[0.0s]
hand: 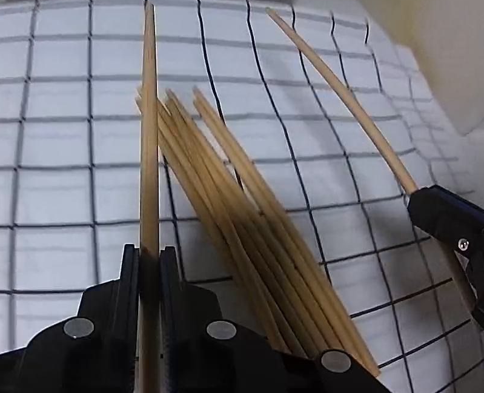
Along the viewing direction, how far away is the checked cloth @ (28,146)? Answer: 20.6 centimeters
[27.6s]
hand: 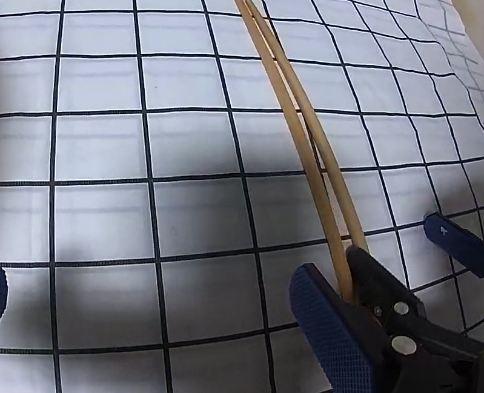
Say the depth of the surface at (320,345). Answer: 9.7 centimeters
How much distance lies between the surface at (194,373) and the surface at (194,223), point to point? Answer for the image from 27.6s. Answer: 7.0 centimeters
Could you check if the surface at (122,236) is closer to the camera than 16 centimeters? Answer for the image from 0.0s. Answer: no
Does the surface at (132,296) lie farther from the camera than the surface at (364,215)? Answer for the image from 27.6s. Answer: no
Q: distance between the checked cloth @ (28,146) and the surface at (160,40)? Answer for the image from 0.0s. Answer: 14.0 centimeters
